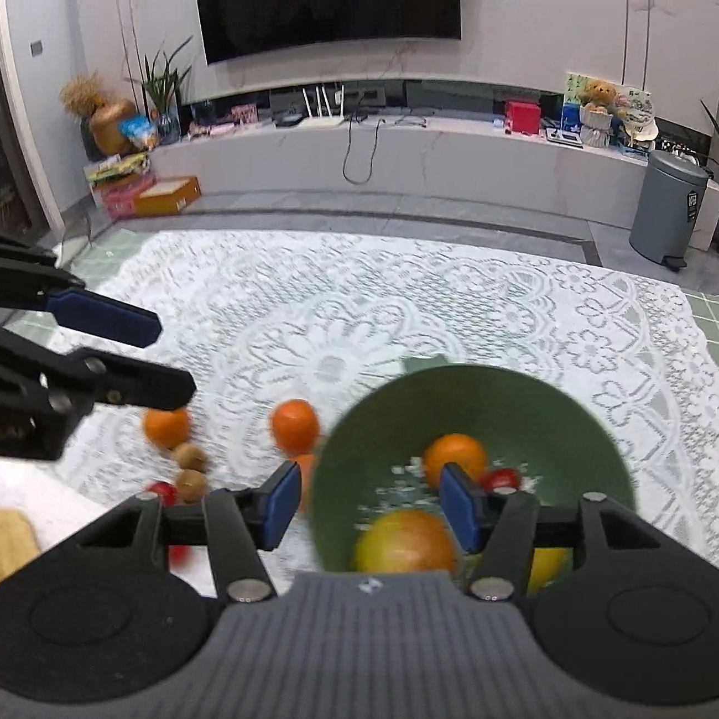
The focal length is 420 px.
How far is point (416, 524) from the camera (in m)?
0.236
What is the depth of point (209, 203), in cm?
181.4
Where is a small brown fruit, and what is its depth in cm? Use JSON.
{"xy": [191, 485], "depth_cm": 29.7}
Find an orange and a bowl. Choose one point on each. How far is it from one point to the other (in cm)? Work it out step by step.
Orange: at (453, 448), depth ≈ 28.6 cm
Bowl: at (523, 420), depth ≈ 28.8 cm
Gap in the image plane ≈ 5.6 cm
Depth gap = 28.8 − 28.6 = 0.2 cm
Distance = √(gap in the image plane² + depth gap²) = √(5.6² + 0.2²) = 5.6 cm
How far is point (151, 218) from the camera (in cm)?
181.0
